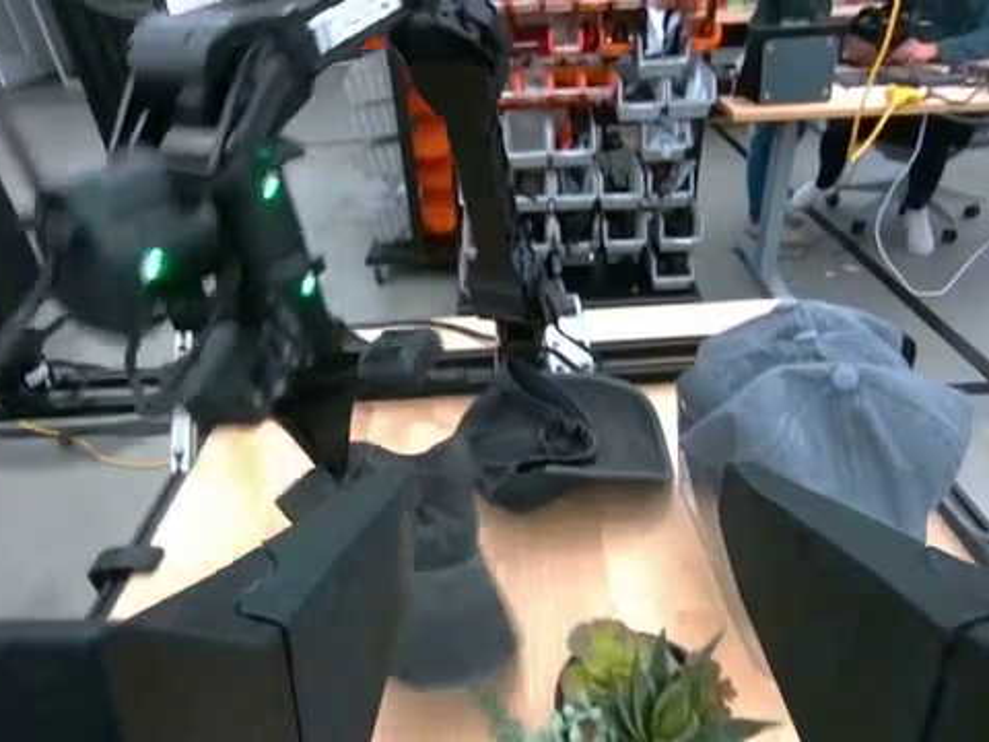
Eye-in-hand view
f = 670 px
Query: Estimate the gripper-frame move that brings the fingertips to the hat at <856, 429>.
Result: Right by 23.0 centimetres / down by 13.6 centimetres / forward by 31.0 centimetres.
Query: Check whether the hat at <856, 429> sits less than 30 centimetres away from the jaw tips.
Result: No.
